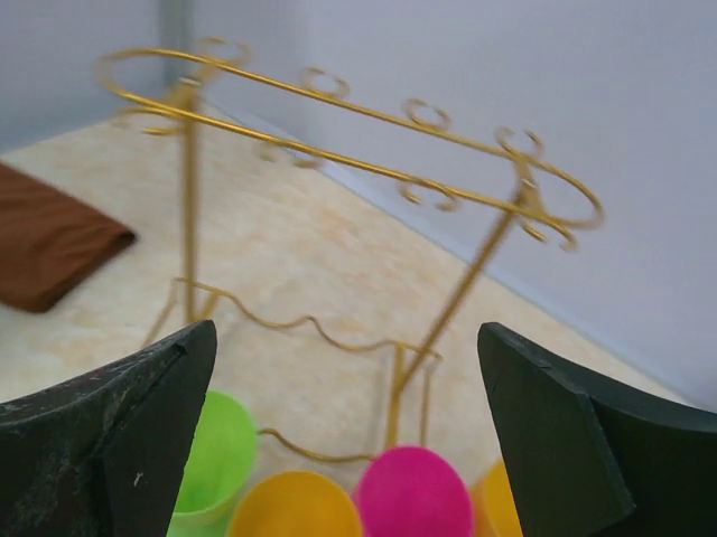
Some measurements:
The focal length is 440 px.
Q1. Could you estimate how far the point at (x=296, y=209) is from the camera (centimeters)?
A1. ~73.4 cm

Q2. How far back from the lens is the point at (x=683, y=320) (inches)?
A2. ~25.0 in

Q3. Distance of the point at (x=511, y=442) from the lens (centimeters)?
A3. ~12.0 cm

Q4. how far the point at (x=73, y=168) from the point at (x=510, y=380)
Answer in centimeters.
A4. ~74.9 cm

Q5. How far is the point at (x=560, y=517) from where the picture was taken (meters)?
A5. ~0.092 m

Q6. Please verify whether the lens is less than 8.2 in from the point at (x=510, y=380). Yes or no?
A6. yes

